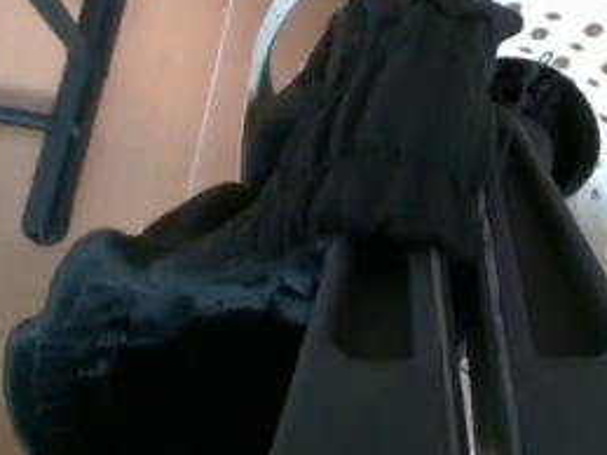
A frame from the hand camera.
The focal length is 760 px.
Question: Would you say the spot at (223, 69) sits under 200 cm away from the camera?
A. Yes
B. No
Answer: A

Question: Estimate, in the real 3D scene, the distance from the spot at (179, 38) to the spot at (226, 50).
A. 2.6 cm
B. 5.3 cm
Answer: B

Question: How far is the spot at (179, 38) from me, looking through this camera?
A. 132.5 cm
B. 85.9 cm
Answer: B

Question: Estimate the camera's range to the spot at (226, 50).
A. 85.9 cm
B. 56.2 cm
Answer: A

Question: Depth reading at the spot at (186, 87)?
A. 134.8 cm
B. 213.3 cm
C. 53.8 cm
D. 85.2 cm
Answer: D

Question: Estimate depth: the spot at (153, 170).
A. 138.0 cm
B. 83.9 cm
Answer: B

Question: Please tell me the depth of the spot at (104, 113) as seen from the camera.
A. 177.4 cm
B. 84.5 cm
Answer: B

